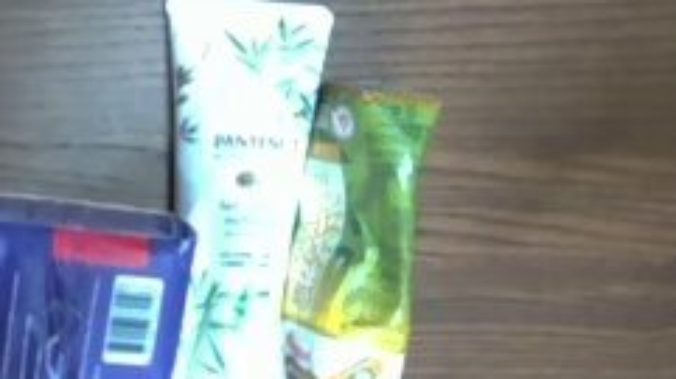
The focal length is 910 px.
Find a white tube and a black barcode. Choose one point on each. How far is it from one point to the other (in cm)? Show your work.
White tube: at (248, 43), depth ≈ 41.2 cm
Black barcode: at (136, 304), depth ≈ 35.1 cm
Offset in the image plane ≈ 10.8 cm
Depth offset = 41.2 - 35.1 = 6.1 cm
Straight-line distance = √(offset in the image plane² + depth offset²) = √(10.8² + 6.1²) = 12.4 cm
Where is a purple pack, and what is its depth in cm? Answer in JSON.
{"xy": [18, 318], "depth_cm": 33.5}
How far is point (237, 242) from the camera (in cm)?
38.1
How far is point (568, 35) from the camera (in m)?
0.483
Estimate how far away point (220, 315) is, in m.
0.373
